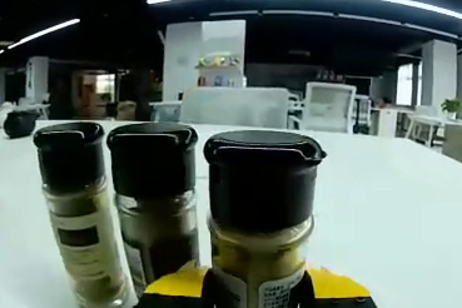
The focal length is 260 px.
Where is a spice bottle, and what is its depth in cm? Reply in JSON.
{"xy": [261, 246], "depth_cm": 8.3}
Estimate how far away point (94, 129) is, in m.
0.11
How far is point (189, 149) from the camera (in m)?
0.10
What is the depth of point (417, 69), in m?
5.28
